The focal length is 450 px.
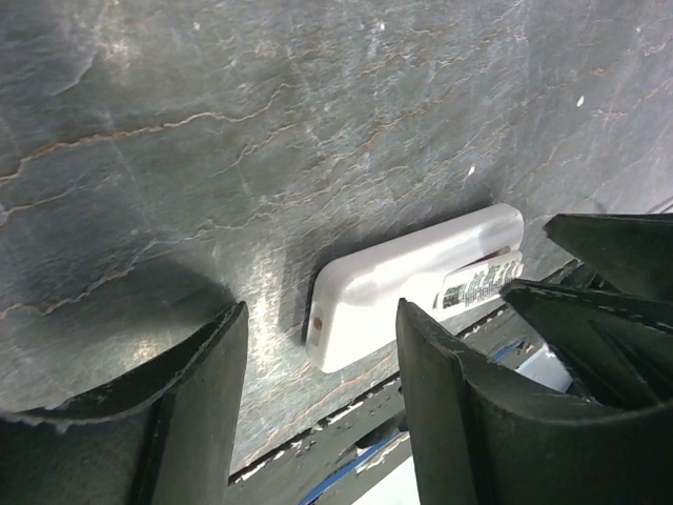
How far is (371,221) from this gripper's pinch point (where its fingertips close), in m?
0.045

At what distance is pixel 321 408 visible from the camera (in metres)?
0.225

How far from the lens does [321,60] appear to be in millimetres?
123

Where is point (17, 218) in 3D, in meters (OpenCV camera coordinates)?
(-0.066, -0.007, 0.091)

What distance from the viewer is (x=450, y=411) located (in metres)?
0.082

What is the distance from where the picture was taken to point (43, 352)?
0.110 meters

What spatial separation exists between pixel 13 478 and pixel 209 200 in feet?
0.285

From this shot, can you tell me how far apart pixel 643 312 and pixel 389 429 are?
182 millimetres

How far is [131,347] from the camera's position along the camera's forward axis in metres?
0.127

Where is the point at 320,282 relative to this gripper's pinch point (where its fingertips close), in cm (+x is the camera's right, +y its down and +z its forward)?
(-0.1, -0.9, 1.6)

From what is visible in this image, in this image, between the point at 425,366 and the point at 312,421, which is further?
the point at 312,421

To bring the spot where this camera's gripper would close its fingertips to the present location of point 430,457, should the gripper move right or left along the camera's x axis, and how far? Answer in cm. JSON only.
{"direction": "right", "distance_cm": 2.5}

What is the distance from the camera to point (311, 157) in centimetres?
13.8

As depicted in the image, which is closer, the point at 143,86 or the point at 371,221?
the point at 143,86

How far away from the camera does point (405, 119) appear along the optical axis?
0.159 m

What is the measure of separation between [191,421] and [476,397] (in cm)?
5.2

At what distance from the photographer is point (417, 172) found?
18.0cm

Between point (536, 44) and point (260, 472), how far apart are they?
229mm

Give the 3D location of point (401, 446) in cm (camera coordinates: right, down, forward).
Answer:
(4.5, 13.7, 31.9)

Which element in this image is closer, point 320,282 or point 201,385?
point 201,385

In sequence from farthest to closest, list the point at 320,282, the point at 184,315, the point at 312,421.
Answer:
the point at 312,421 > the point at 320,282 > the point at 184,315

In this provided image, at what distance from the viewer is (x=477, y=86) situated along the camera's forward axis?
0.179 m

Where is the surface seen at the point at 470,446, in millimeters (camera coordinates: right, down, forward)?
(21, 30, 71)

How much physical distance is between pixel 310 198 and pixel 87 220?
67mm

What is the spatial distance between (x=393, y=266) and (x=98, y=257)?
10.2 cm

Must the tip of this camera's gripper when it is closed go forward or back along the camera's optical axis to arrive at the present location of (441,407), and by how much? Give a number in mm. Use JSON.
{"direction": "back", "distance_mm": 60}

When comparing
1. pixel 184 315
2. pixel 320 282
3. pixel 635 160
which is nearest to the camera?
pixel 184 315
